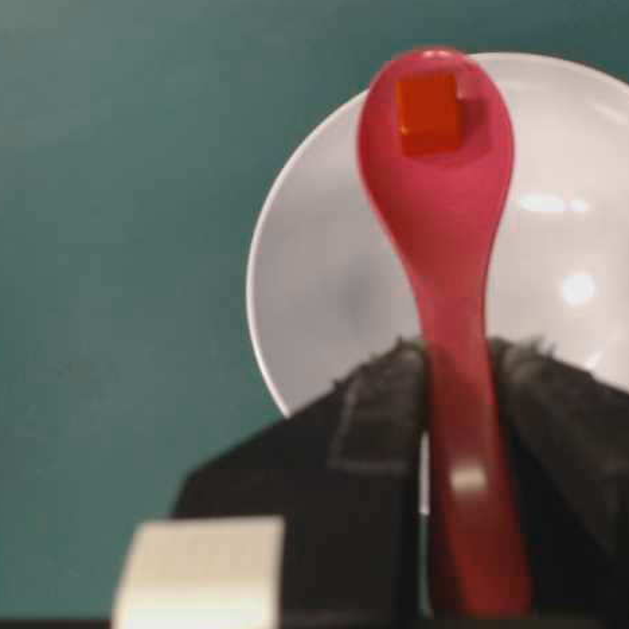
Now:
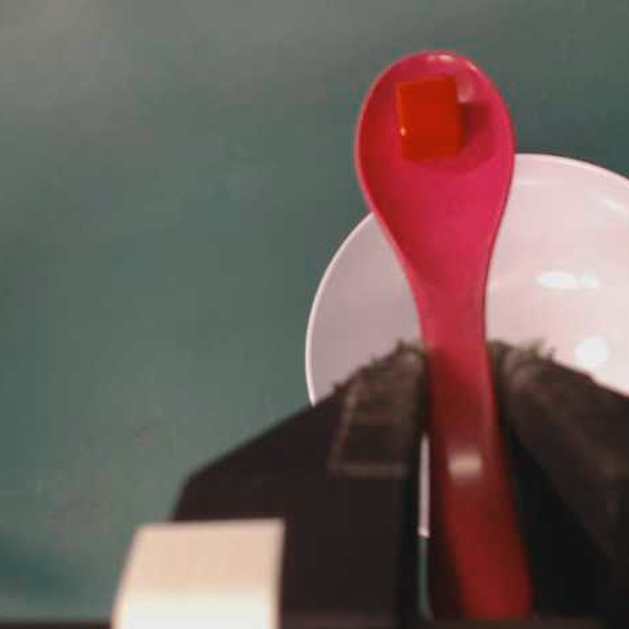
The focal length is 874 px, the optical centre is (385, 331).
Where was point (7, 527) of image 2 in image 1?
out of view
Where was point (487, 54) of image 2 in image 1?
out of view
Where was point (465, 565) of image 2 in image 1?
moved
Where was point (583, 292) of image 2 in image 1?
[573, 218]
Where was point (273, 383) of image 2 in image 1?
[216, 311]
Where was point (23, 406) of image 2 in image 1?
out of view
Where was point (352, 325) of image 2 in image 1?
[305, 249]
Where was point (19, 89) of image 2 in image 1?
out of view
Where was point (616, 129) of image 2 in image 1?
[617, 32]
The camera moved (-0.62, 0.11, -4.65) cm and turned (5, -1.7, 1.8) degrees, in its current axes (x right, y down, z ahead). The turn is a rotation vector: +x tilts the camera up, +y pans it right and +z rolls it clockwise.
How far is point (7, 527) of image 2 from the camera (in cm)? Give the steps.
Same point in image 1: out of view, so can't triangulate
Depth ~ 39.5 cm
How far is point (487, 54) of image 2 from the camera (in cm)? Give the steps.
Same point in image 1: out of view, so can't triangulate
Depth ~ 43.8 cm
